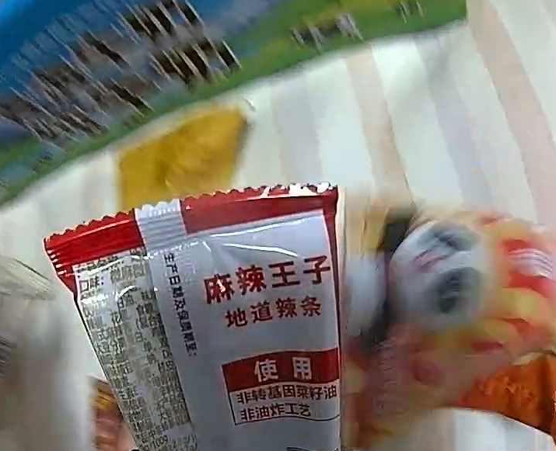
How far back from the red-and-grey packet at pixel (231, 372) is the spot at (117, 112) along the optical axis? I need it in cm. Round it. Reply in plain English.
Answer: It's 15cm farther away.
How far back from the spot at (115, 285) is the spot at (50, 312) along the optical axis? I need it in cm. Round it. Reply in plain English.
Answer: It's 17cm farther away.
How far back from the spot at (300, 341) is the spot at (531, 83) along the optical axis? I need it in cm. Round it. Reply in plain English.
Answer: It's 9cm farther away.
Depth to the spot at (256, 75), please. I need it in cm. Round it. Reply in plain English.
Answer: About 23cm.
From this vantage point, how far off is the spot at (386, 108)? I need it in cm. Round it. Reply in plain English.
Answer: The spot at (386, 108) sits about 20cm away.
